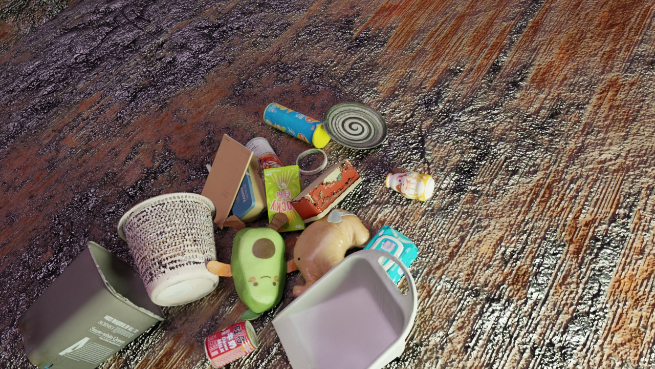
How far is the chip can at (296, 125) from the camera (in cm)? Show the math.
Edge pixels: (264, 109), (329, 140)
Actual size across the view ~ 20.5 cm
Size in the image = sqrt((329 - 264)**2 + (140 - 109)**2) = 72 px
Focal length ~ 470 px
Depth = focal length * actual size / size in the image = 470 * 20.5 / 72 = 133.8 cm
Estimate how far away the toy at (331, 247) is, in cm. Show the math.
Edge pixels: (292, 290), (369, 231)
Actual size across the view ~ 21.2 cm
Size in the image = sqrt((369 - 292)**2 + (290 - 231)**2) = 97 px
Depth = focal length * actual size / size in the image = 470 * 21.2 / 97 = 102.7 cm
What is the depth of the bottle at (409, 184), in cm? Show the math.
Edge pixels: (385, 178), (434, 190)
Actual size across the view ~ 11.6 cm
Size in the image = sqrt((434 - 385)**2 + (190 - 178)**2) = 50 px
Depth = focal length * actual size / size in the image = 470 * 11.6 / 50 = 109.0 cm
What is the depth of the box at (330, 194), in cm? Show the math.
Edge pixels: (299, 215), (354, 167)
Actual size across the view ~ 17.1 cm
Size in the image = sqrt((354 - 299)**2 + (215 - 167)**2) = 73 px
Depth = focal length * actual size / size in the image = 470 * 17.1 / 73 = 110.1 cm
